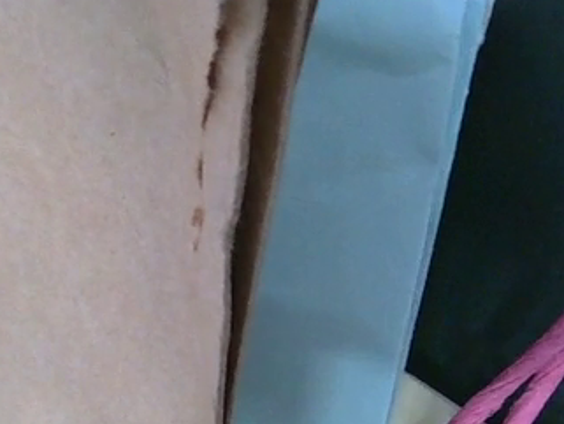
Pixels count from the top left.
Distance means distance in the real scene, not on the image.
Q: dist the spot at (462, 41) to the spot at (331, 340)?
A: 51 mm.
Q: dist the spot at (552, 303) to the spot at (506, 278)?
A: 8 mm.
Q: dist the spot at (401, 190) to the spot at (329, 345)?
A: 29 mm.
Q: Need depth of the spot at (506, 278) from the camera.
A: 124 mm.
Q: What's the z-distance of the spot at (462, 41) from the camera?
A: 105 mm.
